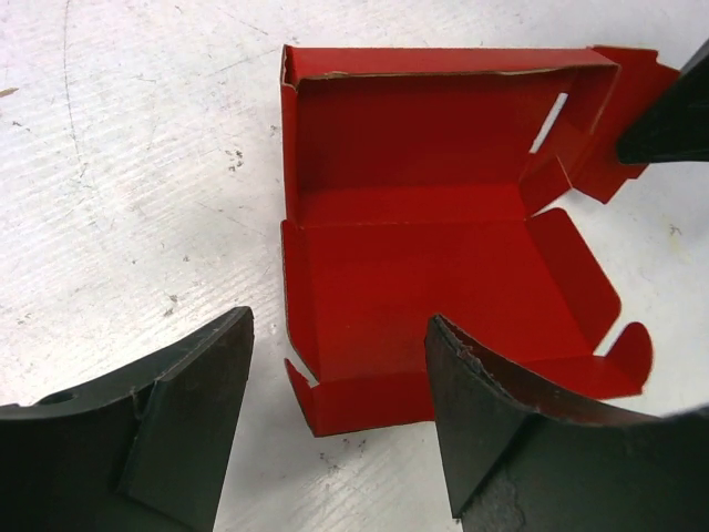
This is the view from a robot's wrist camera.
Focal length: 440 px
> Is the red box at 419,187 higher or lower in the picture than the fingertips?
higher
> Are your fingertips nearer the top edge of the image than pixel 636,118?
no
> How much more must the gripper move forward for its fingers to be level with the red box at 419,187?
0.09 m
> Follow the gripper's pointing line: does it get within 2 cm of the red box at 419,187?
no
